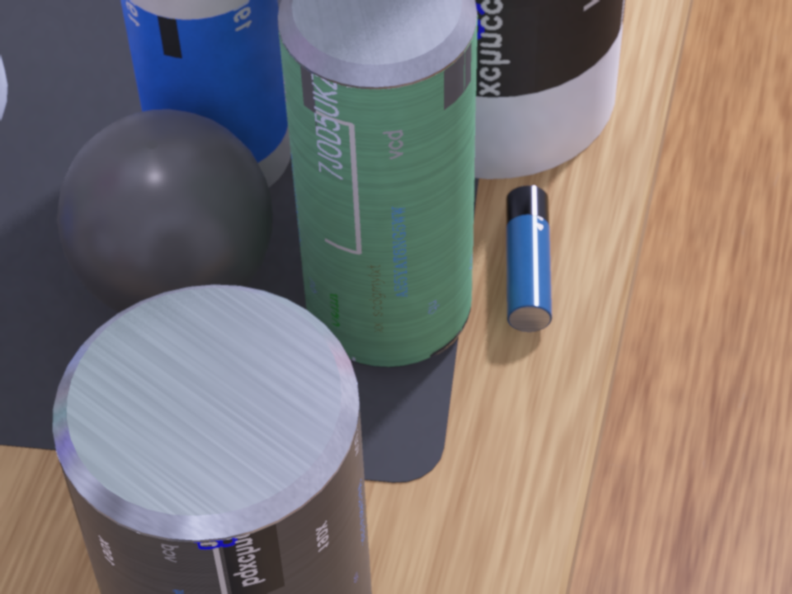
### Judging by the image, how wide do you think the battery is, in mm?
14 mm

### Checking: how far is the battery at (528,259) from the can at (215,449), in mm?
182 mm

### Need to know the nearer one: the ball or the can at (215,449).
The can

